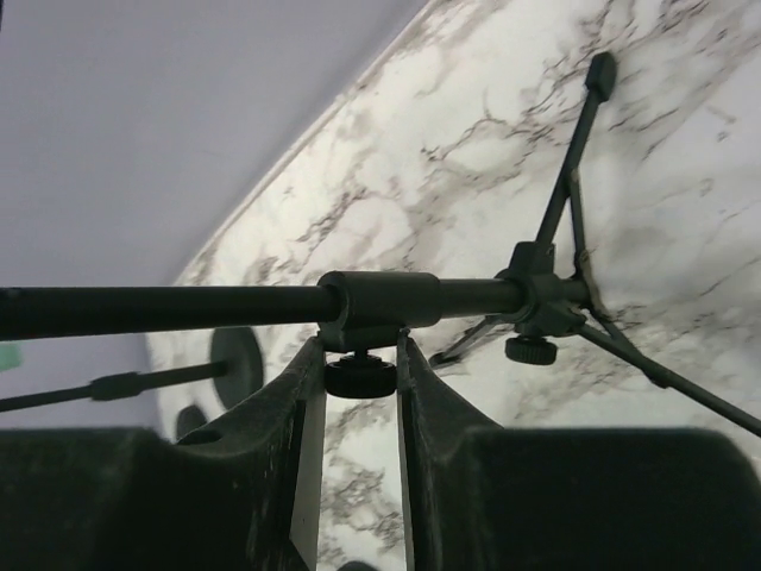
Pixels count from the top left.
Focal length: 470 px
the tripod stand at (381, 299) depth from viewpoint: 0.133 m
